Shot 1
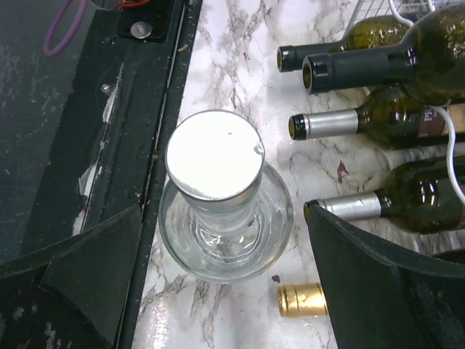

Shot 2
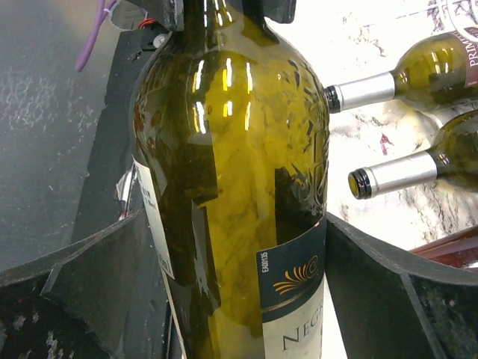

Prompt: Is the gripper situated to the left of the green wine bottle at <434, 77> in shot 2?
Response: Yes.

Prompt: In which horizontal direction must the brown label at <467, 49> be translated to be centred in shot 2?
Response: Left.

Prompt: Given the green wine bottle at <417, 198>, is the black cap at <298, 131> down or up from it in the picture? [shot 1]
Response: Up.

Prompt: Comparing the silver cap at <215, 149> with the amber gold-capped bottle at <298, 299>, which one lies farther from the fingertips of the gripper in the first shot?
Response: The amber gold-capped bottle.

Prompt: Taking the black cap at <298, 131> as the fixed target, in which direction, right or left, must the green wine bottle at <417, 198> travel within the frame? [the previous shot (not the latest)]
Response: Left.

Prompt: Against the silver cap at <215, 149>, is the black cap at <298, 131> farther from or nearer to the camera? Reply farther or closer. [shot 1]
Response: Farther.

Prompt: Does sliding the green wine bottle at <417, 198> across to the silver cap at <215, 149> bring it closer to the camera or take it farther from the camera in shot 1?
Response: Closer.

